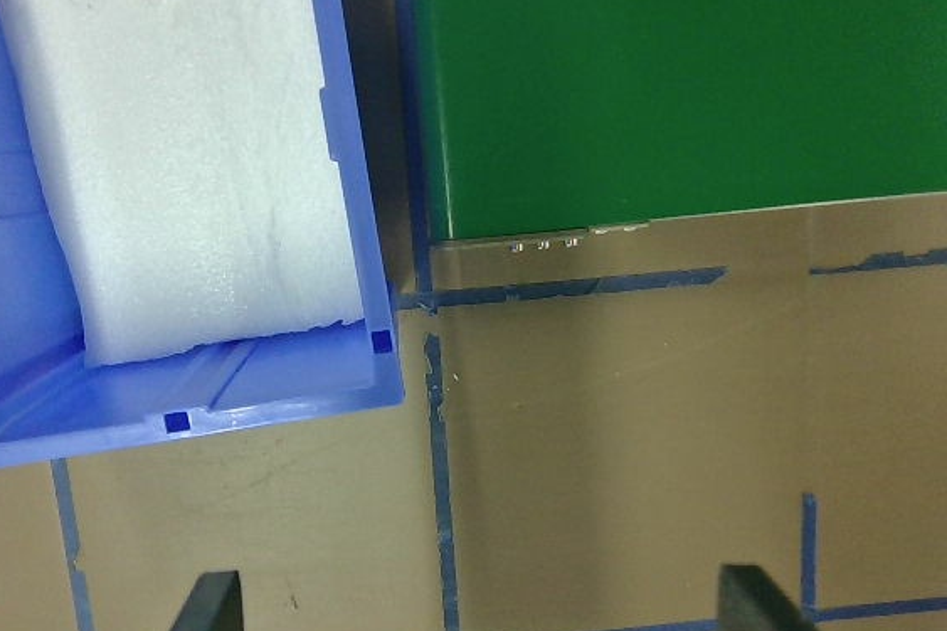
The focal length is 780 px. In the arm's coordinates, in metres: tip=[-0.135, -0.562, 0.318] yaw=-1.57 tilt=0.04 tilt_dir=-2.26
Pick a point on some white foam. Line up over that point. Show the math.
White foam: pixel (160, 19)
Spot straight below the gripper: (420, 327)
Error right in the image ≈ -0.137 m
Error up in the image ≈ 0.176 m
Image right, in the arm's axes = (cos(yaw), sin(yaw)) = (cos(-1.57), sin(-1.57)) = (0.001, -1.000)
Image up, in the arm's axes = (-sin(yaw), cos(yaw)) = (1.000, 0.001)
Move = error right × image right + error up × image up = -0.137 × (0.001, -1.000) + 0.176 × (1.000, 0.001) = (0.176, 0.137) m
Target = tip + move = (-0.135, -0.562) + (0.176, 0.137) = (0.041, -0.425) m
Distance to move = √(0.176² + 0.137²) = 0.223 m
Lined up already (within 0.02 m)? 0.223 ≥ 0.02, so no
